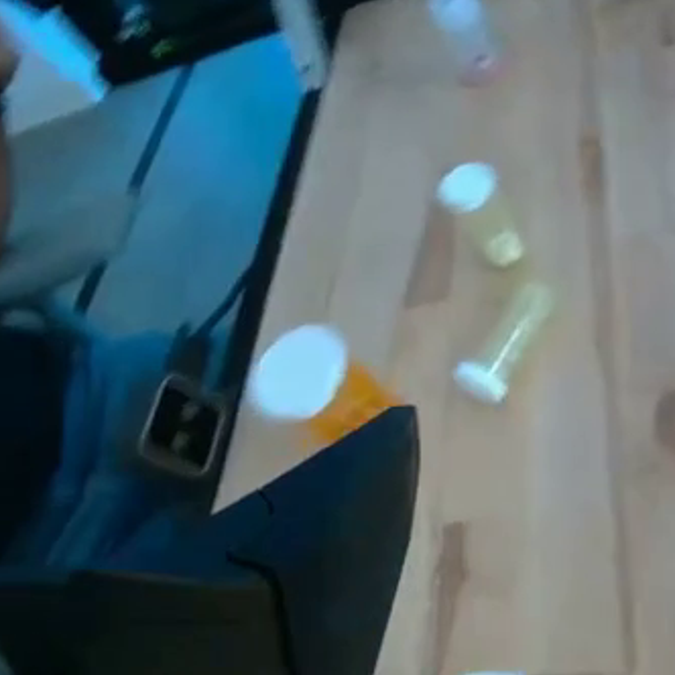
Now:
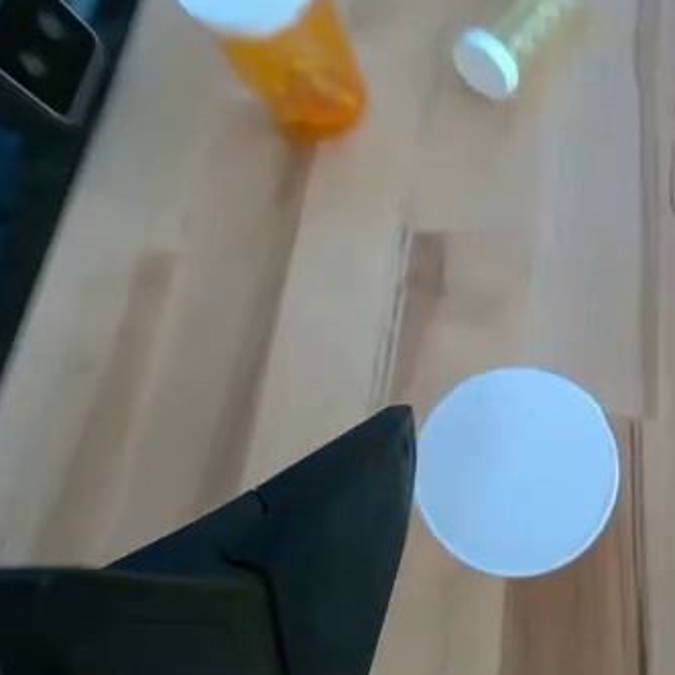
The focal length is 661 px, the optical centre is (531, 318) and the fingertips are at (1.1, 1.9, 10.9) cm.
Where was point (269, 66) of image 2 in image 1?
[322, 425]
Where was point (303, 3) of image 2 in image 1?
[338, 383]
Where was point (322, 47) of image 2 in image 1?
[357, 401]
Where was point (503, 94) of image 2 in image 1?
[494, 401]
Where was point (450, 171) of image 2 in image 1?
[463, 468]
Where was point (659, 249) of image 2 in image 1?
[627, 515]
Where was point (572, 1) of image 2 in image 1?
[545, 313]
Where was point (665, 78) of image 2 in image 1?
[622, 364]
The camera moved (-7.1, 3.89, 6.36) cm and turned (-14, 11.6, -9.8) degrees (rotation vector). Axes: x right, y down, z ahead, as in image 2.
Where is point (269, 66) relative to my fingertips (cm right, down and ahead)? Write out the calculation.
Match in image 1: (322, 425)
Lens distortion: small
Corrected for the turn = (322, 425) rotated by (14, -11.6, 9.8) degrees = (161, 212)
Parallax in y = 212 - 66 = 146 px
Pixels from centre = 212 - 318 = -106 px
Depth = (focal length * move down - pixels from centre * move ahead) / parallax = (661 * 3.89 - (-106) * 6.36) / 146 = (2571.29 - (-674.16)) / 146 = 3245.45 / 146 = 22.2 cm
Right of the camera ~ -8.9 cm
Down from the camera ~ -8.6 cm
From the fingertips = (right, down, depth) - fingertips = (-8.9, -8.6, 22.2) - (1.1, 1.9, 10.9) = (-10.0, -10.5, 11.3) cm
Between the fingers? no
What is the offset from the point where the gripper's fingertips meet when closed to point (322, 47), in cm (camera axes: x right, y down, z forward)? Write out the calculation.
Match in image 1: (357, 401)
Lens distortion: small
Corrected for the turn = (357, 401) rotated by (14, -11.6, 9.8) degrees = (204, 193)
Parallax in y = 193 - 47 = 146 px
Pixels from centre = 193 - 318 = -125 px
Depth = (focal length * move down - pixels from centre * move ahead) / parallax = (661 * 3.89 - (-125) * 6.36) / 146 = (2571.29 - (-795)) / 146 = 3366.29 / 146 = 23.1 cm
Right of the camera = (x - centre x) * depth / focal length = (322 - 531) * 23.1 / 661 = -7.3 cm
Down from the camera = (y - centre y) * depth / focal length = (47 - 318) * 23.1 / 661 = -9.5 cm
From the fingertips = (right, down, depth) - fingertips = (-7.3, -9.5, 23.1) - (1.1, 1.9, 10.9) = (-8.4, -11.4, 12.2) cm
Between the fingers? no
